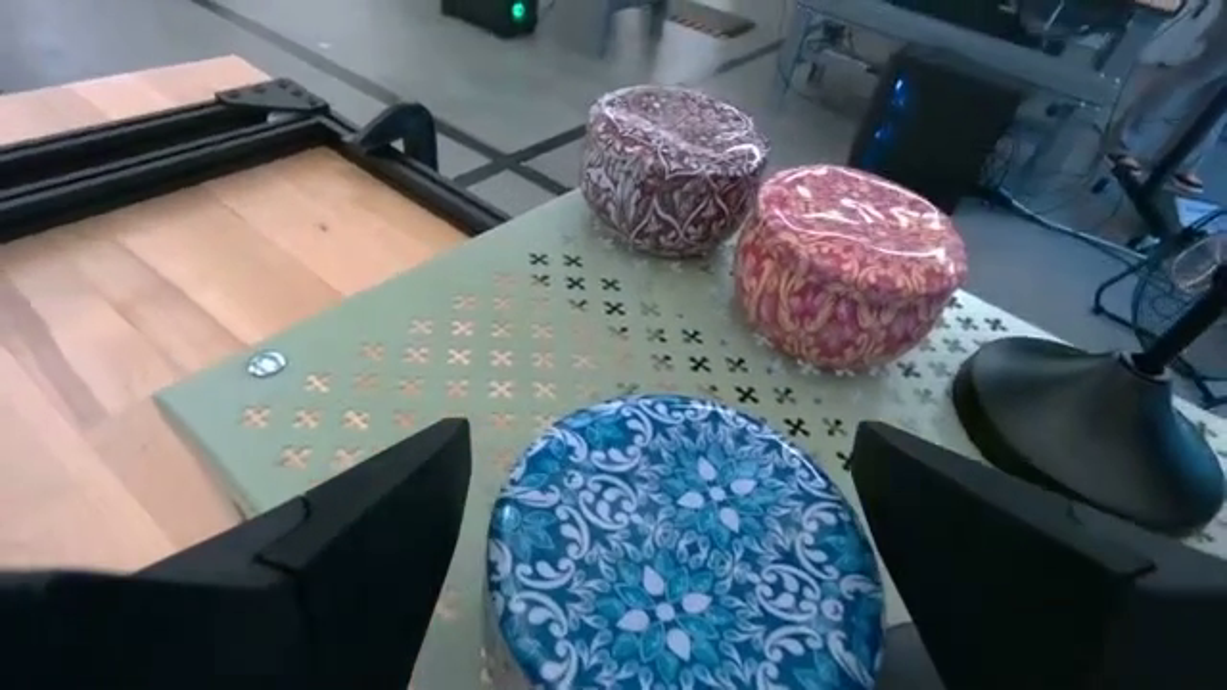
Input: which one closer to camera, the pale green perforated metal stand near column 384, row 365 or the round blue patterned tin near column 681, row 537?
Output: The round blue patterned tin
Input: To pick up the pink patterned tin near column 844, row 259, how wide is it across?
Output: 6.0 cm
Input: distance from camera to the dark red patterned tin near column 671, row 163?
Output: 18.8 cm
